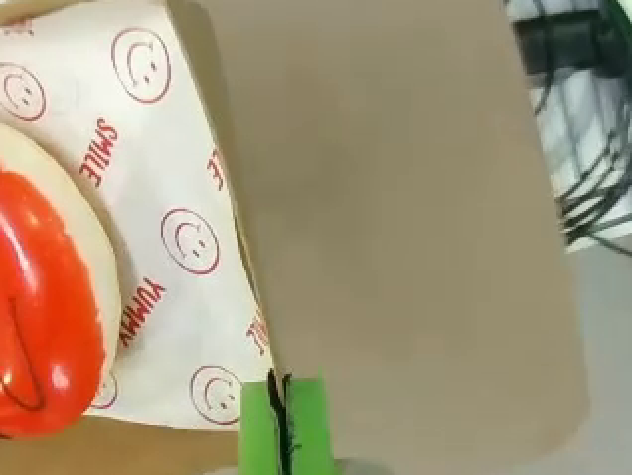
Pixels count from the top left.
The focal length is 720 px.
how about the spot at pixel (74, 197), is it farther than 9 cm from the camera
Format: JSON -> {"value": true}
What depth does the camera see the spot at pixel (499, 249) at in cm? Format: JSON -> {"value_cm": 43.6}
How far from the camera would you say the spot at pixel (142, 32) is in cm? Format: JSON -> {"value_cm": 14.8}
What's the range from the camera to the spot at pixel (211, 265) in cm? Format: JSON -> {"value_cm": 16.6}
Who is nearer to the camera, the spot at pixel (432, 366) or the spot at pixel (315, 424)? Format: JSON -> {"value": "spot at pixel (315, 424)"}
